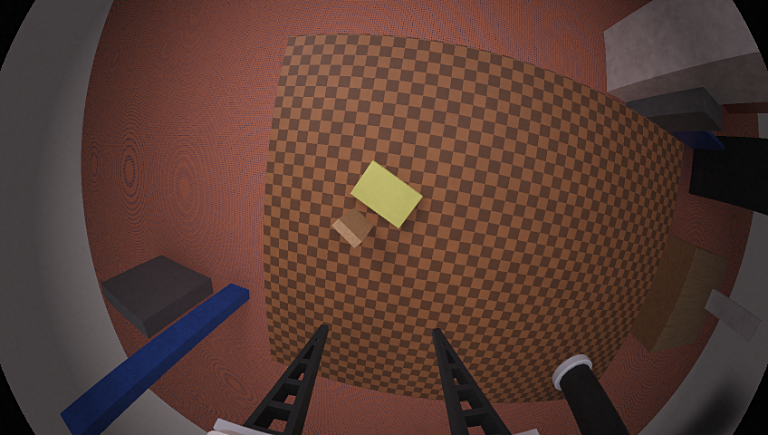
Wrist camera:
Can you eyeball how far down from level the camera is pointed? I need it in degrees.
75 deg
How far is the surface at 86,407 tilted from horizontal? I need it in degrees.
90 deg
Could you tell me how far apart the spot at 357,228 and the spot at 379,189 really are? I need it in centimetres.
6 cm
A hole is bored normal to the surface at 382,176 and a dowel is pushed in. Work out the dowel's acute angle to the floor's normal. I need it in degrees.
1 deg
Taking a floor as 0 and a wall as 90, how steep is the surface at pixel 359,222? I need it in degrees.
90 deg
